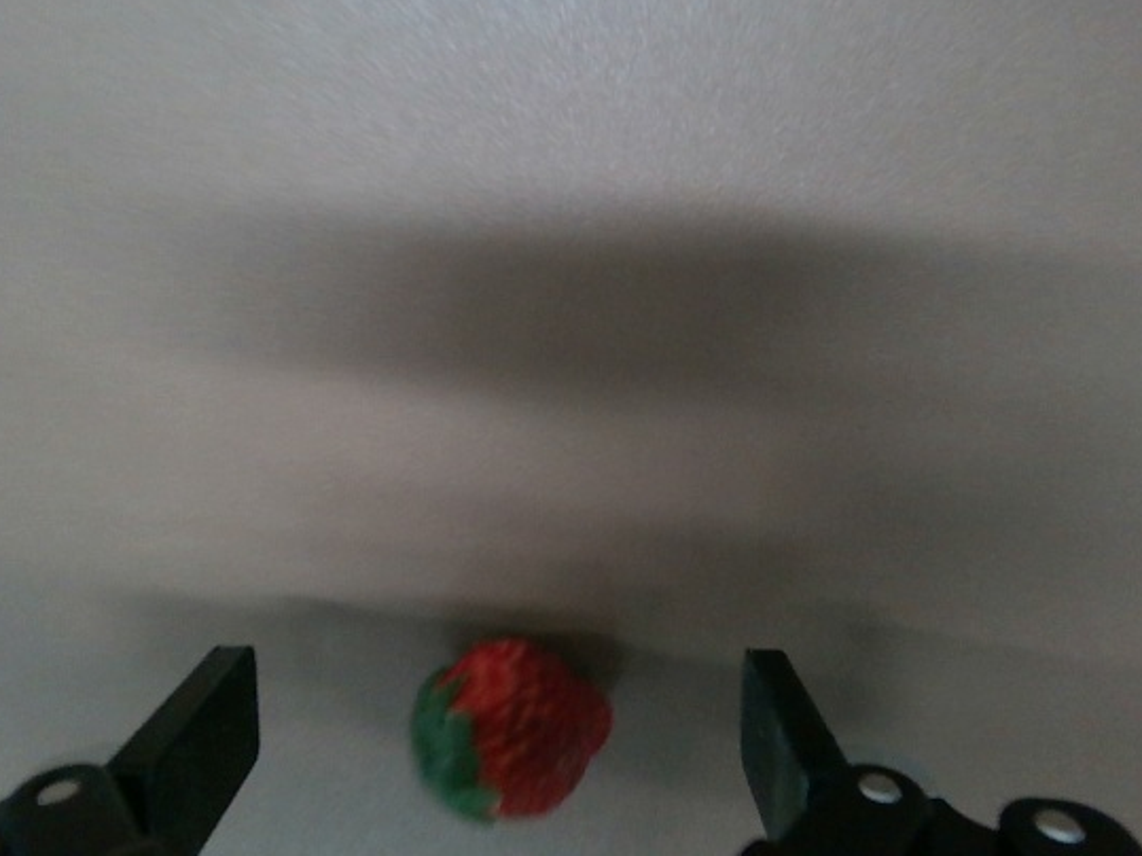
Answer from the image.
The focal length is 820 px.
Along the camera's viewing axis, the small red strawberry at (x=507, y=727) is 14.3cm out.
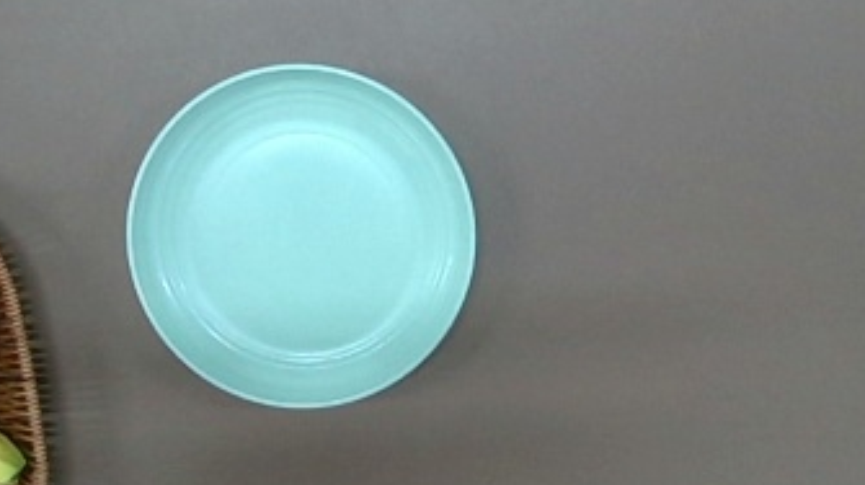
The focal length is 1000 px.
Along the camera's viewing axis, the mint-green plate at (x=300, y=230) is 59.0cm out.
